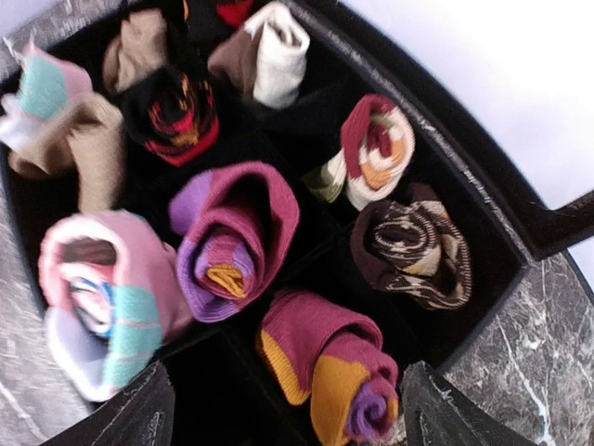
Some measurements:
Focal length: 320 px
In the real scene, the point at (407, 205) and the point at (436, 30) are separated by 11 cm, point to point.
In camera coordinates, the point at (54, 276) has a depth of 13 cm.
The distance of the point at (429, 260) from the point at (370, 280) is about 3 cm.
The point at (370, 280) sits 15 cm from the camera.
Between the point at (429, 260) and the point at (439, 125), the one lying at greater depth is the point at (439, 125).
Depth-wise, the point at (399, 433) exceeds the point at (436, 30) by 3 cm.
